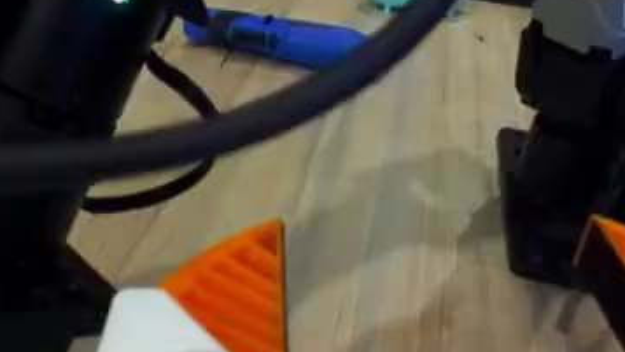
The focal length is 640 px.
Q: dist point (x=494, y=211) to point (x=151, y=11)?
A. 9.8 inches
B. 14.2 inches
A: B
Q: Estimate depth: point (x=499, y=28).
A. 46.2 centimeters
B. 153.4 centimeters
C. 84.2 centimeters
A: C
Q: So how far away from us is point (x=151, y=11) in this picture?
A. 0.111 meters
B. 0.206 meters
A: B
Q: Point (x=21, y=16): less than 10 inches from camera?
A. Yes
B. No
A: A
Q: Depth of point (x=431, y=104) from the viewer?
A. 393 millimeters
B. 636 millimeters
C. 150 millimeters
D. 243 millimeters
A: B
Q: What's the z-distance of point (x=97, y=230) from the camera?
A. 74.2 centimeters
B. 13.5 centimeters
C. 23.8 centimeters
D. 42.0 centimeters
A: D
